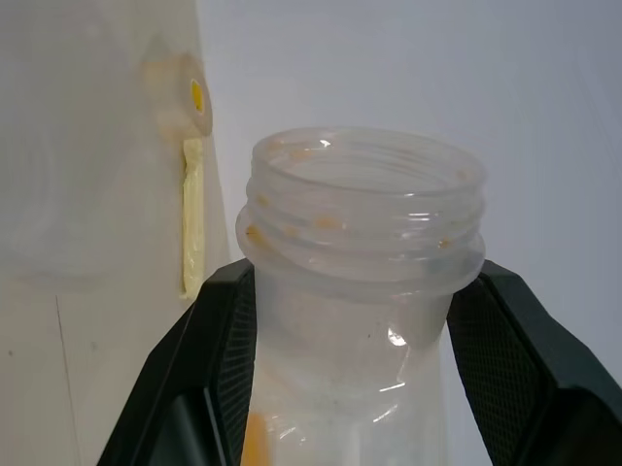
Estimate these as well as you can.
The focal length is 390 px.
Prompt: Give me the range from the camera to pixel [482, 324]. Roughly is fine.
Response: 7 centimeters.

Prompt: Give me the range from the camera to pixel [355, 398]. Roughly is fine.
Response: 10 centimeters.

Prompt: Give me the range from the camera to pixel [457, 346]. Roughly is fine.
Response: 8 centimeters.

Prompt: Give me the range from the camera to pixel [63, 331]. Roughly is fine.
Response: 25 centimeters.

Prompt: Give me the range from the camera to pixel [605, 376]. Roughly is fine.
Response: 6 centimeters.

